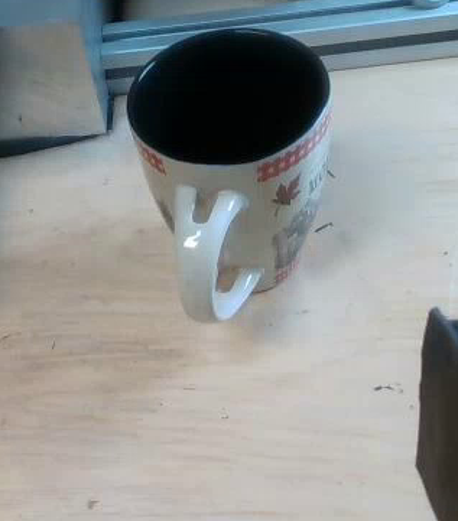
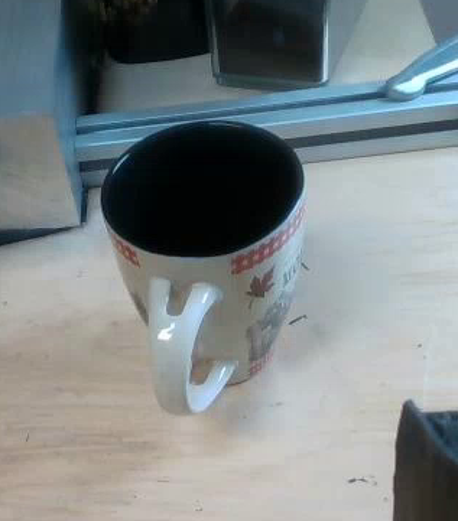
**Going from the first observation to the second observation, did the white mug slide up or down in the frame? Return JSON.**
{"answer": "down"}

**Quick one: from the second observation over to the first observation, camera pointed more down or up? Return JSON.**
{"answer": "down"}

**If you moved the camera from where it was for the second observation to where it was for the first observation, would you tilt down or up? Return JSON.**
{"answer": "down"}

